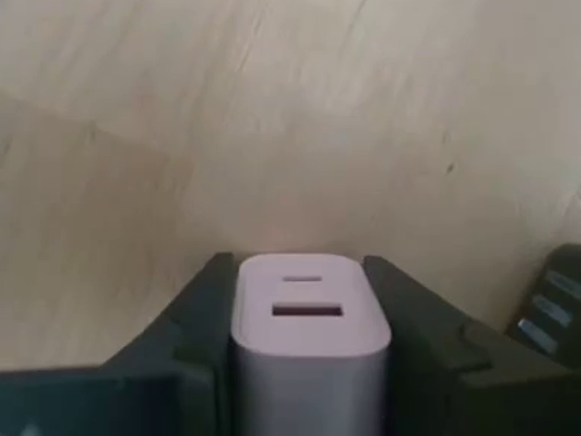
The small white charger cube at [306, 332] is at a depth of 7.6cm.
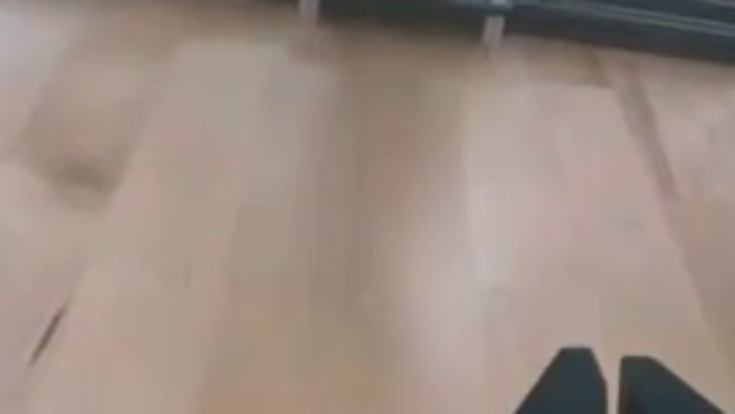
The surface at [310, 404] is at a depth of 29.5cm.
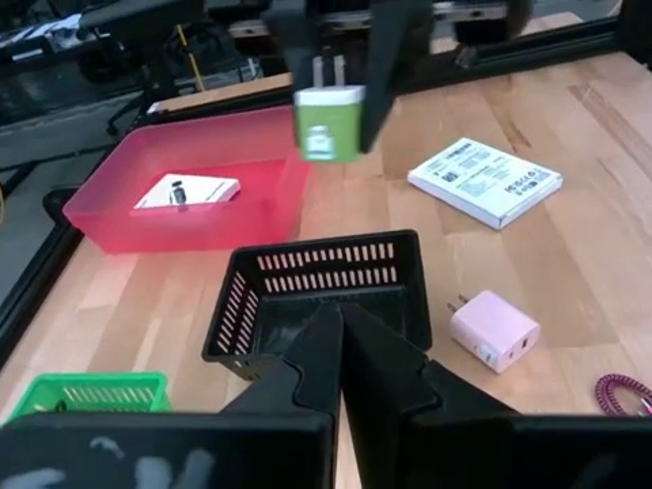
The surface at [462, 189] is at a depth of 43.3cm.
